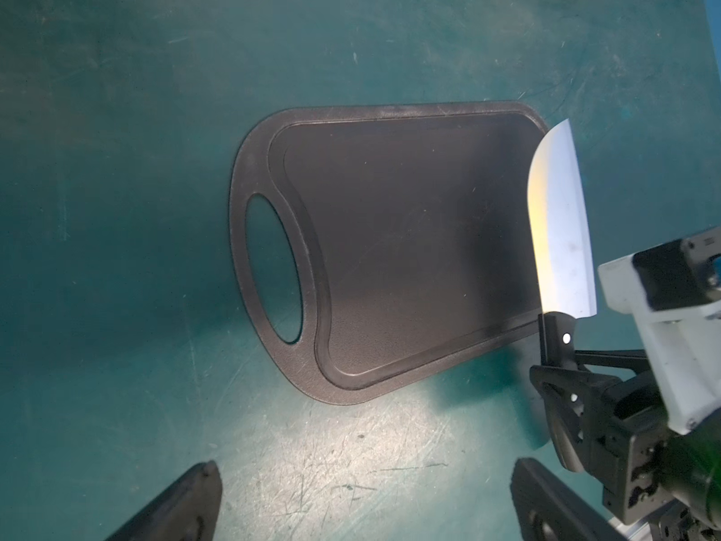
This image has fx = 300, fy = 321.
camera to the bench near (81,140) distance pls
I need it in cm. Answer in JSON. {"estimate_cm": 18.0}
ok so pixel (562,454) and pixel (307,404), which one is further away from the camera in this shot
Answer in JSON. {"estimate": "pixel (562,454)"}
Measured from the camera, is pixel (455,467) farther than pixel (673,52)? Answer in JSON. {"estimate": false}
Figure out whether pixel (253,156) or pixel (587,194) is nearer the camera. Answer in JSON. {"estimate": "pixel (253,156)"}
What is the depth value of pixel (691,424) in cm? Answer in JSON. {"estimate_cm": 15.4}
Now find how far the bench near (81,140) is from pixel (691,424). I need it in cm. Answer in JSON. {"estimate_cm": 36.9}
